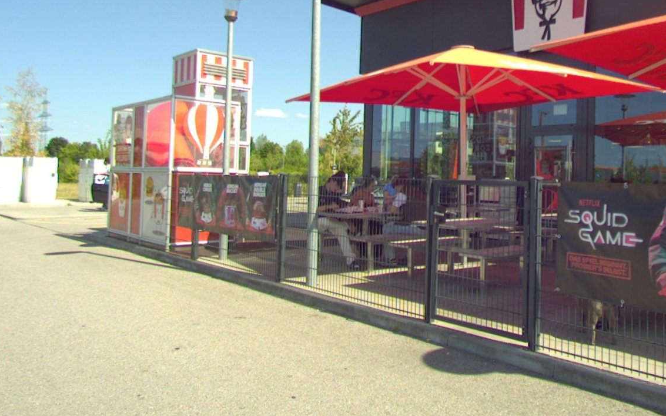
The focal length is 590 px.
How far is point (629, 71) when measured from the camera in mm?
6320

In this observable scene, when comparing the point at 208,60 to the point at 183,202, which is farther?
the point at 208,60

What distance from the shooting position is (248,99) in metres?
12.7

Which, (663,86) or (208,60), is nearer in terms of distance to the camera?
(663,86)

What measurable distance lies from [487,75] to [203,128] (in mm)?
5025

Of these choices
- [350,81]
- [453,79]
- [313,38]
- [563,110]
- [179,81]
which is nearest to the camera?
[313,38]

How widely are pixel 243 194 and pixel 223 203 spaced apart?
617 mm

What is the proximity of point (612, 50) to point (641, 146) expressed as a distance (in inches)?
451

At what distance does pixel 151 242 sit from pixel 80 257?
1.10m

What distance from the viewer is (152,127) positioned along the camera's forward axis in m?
11.5

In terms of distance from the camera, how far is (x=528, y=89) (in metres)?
9.07

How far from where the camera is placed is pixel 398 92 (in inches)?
376

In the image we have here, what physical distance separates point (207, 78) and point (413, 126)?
5.34m

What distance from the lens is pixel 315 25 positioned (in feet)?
22.5

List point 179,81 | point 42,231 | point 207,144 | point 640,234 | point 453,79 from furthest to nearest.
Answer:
point 42,231 → point 179,81 → point 207,144 → point 453,79 → point 640,234

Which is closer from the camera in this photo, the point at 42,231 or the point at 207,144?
the point at 207,144

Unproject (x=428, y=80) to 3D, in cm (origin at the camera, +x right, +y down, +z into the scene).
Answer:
(141, -184, 845)

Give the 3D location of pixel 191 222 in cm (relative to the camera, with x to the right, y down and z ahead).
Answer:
(-202, 18, 881)

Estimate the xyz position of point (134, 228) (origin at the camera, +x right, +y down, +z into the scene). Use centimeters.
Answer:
(-353, 34, 1116)

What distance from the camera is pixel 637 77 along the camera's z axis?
6.51 metres

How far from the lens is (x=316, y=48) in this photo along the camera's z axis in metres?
6.84

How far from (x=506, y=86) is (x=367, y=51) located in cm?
736

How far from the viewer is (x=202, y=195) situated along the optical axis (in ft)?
29.0
